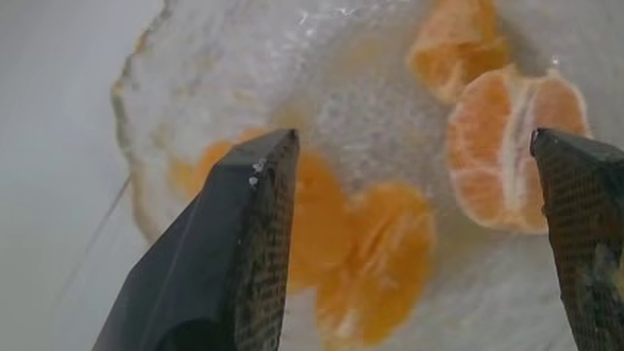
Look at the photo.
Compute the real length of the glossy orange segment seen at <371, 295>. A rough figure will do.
0.06 m
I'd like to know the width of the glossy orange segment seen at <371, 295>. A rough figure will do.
0.03 m
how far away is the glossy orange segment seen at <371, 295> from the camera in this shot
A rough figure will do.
0.19 m
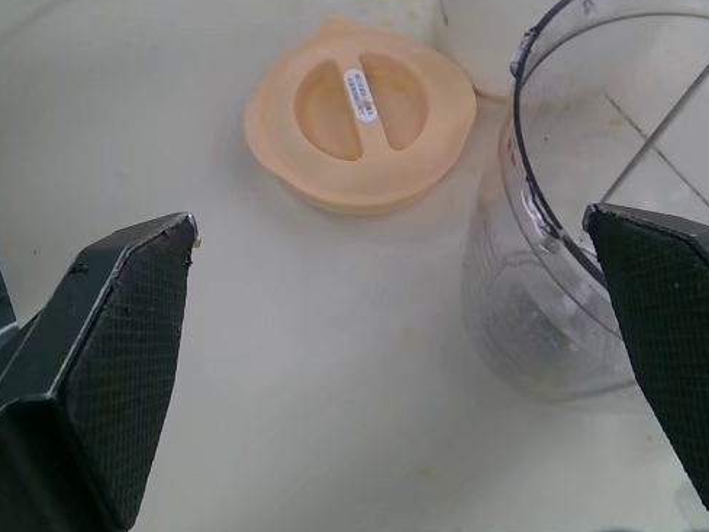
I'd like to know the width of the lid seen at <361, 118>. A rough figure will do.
0.11 m
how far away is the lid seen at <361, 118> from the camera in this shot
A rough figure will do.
0.31 m
